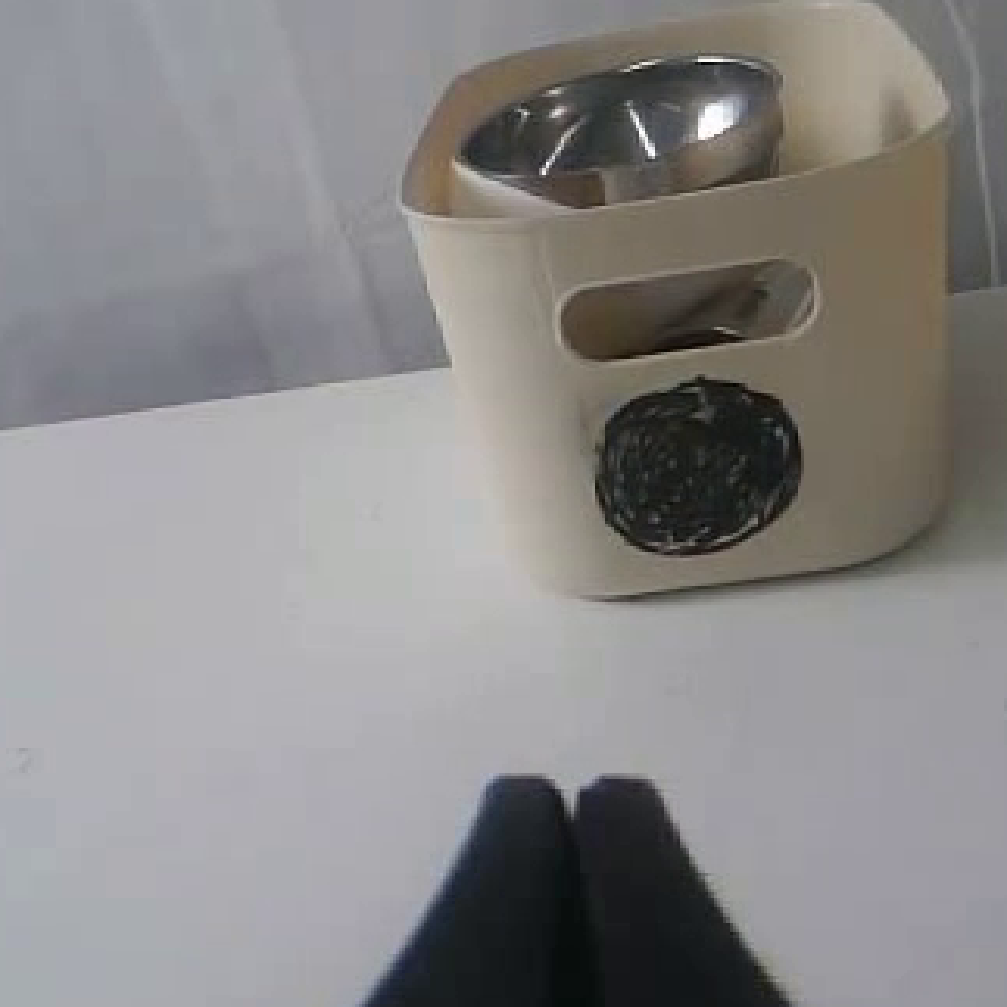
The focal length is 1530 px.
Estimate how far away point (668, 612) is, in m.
0.517
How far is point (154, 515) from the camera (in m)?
0.664
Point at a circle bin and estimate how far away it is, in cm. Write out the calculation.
Pixel: (674, 469)
Opposite edges: (451, 349), (942, 260)
Size in the image = √((942 - 451)² + (349 - 260)²) = 499 px
Physical size ≈ 15.5 cm
Distance from the camera = focal length · physical size / size in the image = 1530 · 15.5 / 499 = 47.5 cm
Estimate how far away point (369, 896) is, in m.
0.414
